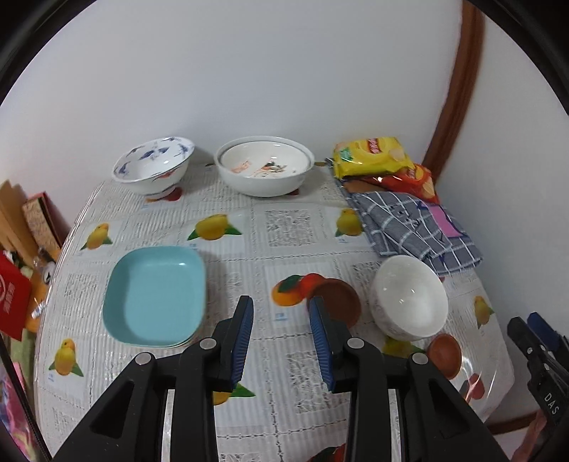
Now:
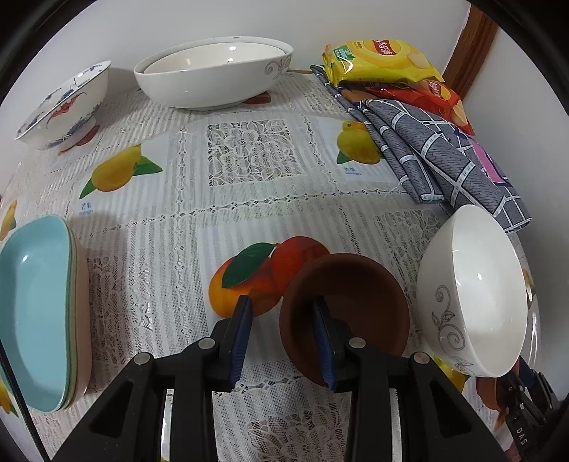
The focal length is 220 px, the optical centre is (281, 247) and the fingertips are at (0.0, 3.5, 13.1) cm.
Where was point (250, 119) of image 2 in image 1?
[288, 209]
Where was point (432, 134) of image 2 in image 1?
[389, 217]
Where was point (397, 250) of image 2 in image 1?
[363, 281]
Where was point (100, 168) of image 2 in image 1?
[201, 225]
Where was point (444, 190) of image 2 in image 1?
[396, 248]
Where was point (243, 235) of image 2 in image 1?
[287, 271]
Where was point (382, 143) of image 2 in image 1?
[363, 222]
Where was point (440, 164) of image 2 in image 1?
[390, 234]
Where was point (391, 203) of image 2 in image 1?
[363, 257]
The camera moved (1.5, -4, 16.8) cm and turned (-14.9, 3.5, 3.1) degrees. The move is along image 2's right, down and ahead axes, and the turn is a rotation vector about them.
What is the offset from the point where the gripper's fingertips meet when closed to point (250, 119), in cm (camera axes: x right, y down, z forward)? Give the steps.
In image 1: (288, 209)
Lens distortion: too large to triangulate
Estimated depth ≈ 19.5 cm
Right of the camera ≈ -3.1 cm
Down from the camera ≈ -13.0 cm
Offset = (right, down, depth) - fingertips = (-3.1, -13.0, 19.5) - (0.0, 3.5, 13.1) = (-3.1, -16.5, 6.4) cm
Between the fingers? no
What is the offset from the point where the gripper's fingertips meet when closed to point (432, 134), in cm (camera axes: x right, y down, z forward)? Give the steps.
In image 1: (389, 217)
Lens distortion: too large to triangulate
Estimated depth ≈ 14.5 cm
Right of the camera ≈ 13.9 cm
Down from the camera ≈ -10.4 cm
Offset = (right, down, depth) - fingertips = (13.9, -10.4, 14.5) - (0.0, 3.5, 13.1) = (13.9, -13.9, 1.4) cm
Between the fingers? no
